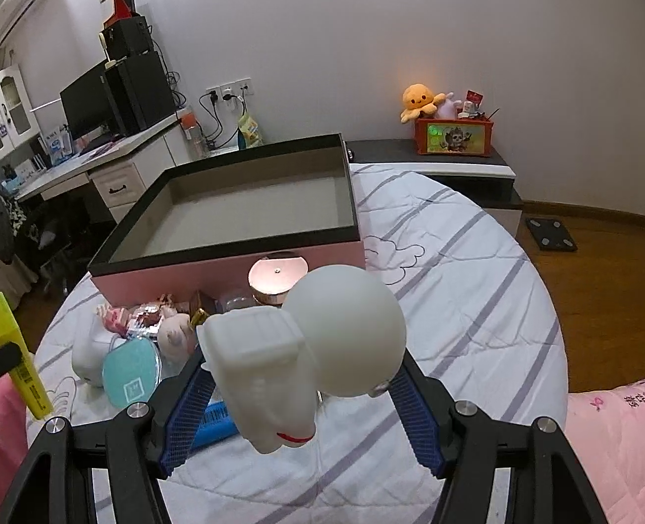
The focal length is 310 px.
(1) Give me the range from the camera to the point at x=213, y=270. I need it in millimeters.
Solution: The depth is 246 mm.
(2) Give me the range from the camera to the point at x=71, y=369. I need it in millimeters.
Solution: The depth is 214 mm.
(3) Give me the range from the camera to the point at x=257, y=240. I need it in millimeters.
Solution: The depth is 229 mm.
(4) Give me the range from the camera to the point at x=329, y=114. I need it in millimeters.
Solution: The depth is 1300 mm.
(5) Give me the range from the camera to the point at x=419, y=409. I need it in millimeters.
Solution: The depth is 79 mm.
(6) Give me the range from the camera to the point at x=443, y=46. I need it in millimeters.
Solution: The depth is 995 mm.
